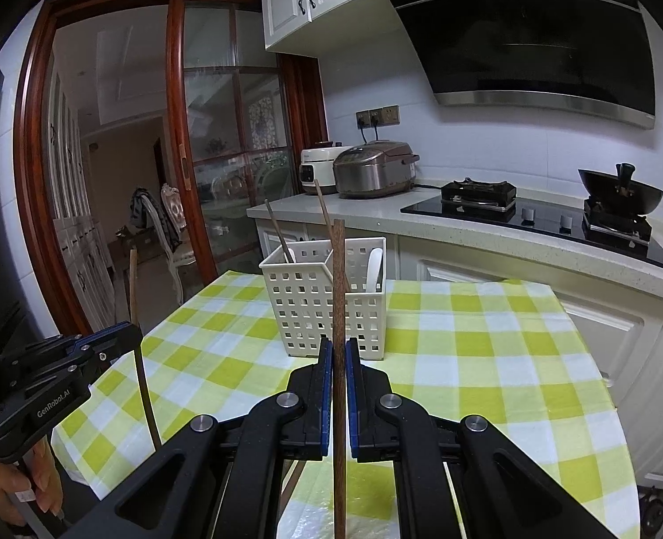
Depth-wise, of the surface at (288,341) and the surface at (171,238), the nearer is the surface at (288,341).
Subtracting the depth of the surface at (466,374) from that of the surface at (137,195) gives 1.52 m.
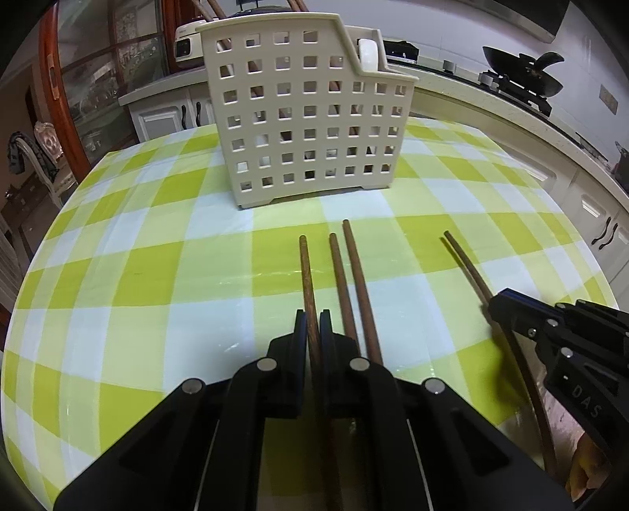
Depth-wise, of the surface at (216,214) and the surface at (483,359), the nearer is the surface at (483,359).
Subtracting the depth of the surface at (361,224) from that of the surface at (115,202) gives 0.03 m.
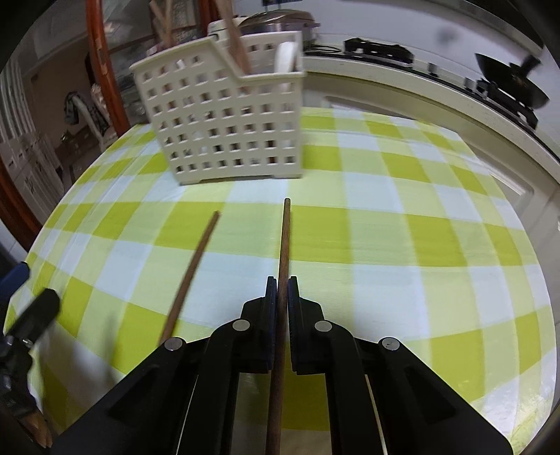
Depth-wise, of the surface at (330,90) and the surface at (451,271), the nearer is the surface at (451,271).
Subtracting the depth of the surface at (159,128) from that of the surface at (347,142) gives 0.10 m.
